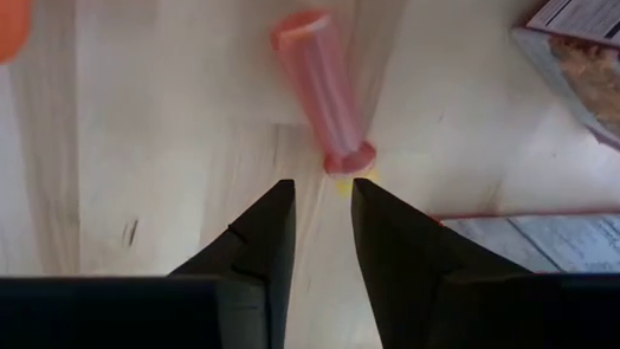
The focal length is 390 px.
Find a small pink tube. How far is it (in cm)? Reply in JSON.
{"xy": [323, 90], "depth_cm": 13.0}
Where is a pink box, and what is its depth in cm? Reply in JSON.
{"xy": [617, 41], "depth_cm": 10.5}
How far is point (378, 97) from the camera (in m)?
0.141
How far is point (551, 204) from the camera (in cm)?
18.2
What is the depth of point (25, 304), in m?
0.035
